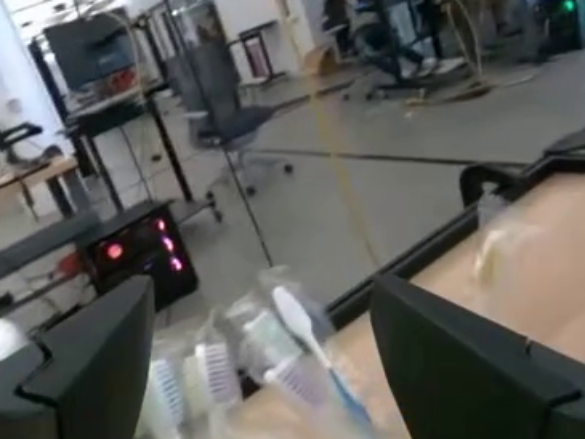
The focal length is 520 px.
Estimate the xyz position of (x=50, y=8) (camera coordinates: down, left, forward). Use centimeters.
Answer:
(-183.2, 209.0, 417.6)

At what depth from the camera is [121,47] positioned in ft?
9.332

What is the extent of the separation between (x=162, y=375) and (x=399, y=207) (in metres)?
2.602

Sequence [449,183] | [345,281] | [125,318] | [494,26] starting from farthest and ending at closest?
1. [494,26]
2. [449,183]
3. [345,281]
4. [125,318]

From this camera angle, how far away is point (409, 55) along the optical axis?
461.1 centimetres

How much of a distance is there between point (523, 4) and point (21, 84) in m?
4.005

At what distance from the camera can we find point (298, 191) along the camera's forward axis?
340.3 cm

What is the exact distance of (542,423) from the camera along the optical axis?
65mm

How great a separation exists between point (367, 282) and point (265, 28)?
16.691ft

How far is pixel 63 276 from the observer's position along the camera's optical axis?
257.6cm

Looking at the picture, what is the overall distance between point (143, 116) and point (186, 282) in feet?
3.833

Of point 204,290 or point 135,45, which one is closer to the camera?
point 204,290

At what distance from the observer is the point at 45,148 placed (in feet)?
9.250

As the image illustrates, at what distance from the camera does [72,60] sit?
2710 millimetres

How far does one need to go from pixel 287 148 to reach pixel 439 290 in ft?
12.807

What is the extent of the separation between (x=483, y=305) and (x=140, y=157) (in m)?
3.042

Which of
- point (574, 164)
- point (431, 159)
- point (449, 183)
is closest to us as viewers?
point (574, 164)

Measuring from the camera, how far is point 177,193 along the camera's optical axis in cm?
364.8

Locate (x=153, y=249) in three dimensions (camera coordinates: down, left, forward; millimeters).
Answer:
(144, 677, 2457)

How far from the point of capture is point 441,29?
463.3cm

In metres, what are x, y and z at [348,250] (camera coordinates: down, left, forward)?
(0.144, -0.250, 2.495)

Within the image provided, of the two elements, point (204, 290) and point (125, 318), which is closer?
point (125, 318)
